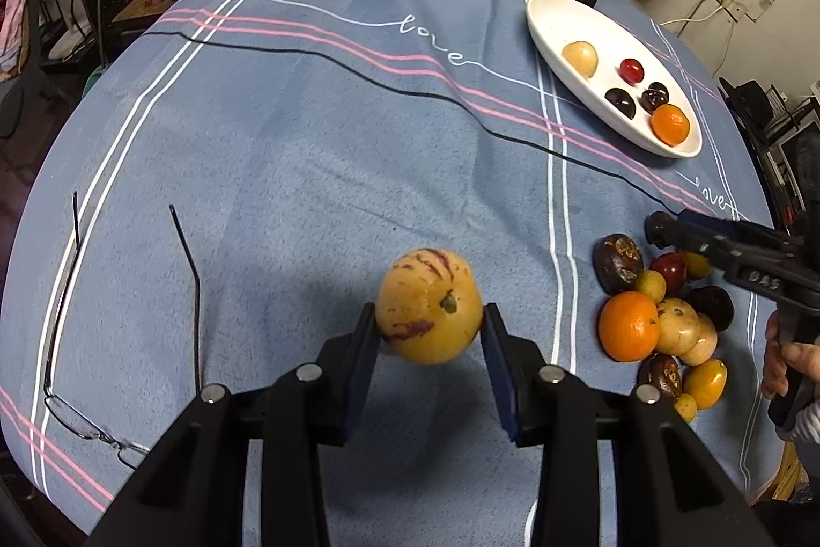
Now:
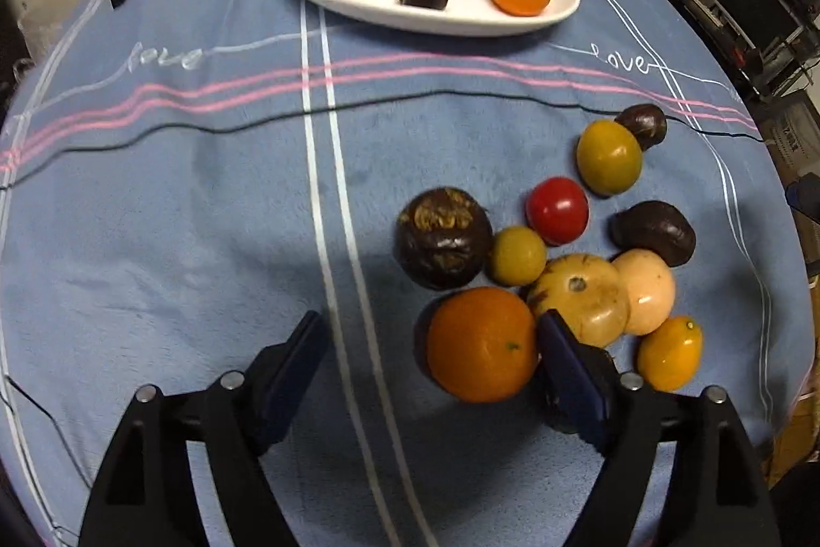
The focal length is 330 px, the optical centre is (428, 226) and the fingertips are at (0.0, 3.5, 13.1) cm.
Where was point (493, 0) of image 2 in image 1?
[651, 124]
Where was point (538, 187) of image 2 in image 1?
[663, 255]
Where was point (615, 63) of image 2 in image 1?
[706, 196]
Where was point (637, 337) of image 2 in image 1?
[689, 366]
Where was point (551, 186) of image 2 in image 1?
[670, 256]
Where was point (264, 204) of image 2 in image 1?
[520, 197]
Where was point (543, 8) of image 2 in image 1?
[678, 143]
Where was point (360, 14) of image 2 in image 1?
[584, 98]
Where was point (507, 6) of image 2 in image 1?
[658, 132]
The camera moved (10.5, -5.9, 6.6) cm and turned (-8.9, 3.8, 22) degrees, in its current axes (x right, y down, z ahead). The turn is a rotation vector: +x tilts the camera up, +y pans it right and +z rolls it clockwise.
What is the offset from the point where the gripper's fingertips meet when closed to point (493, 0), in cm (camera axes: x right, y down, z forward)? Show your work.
Match in image 1: (651, 124)
Lens distortion: too large to triangulate
Depth ≈ 21.4 cm
Right of the camera ≈ 5.2 cm
Down from the camera ≈ -18.0 cm
Offset = (right, down, depth) − fingertips = (5.2, -18.0, 21.4) − (0.0, 3.5, 13.1) = (5.2, -21.5, 8.3) cm
Between the fingers? no
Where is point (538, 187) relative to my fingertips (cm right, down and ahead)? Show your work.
Match in image 1: (663, 255)
Lens distortion: too large to triangulate
Depth ≈ 14.8 cm
Right of the camera ≈ 5.1 cm
Down from the camera ≈ -1.8 cm
Offset = (right, down, depth) − fingertips = (5.1, -1.8, 14.8) − (0.0, 3.5, 13.1) = (5.1, -5.3, 1.7) cm
Between the fingers? no
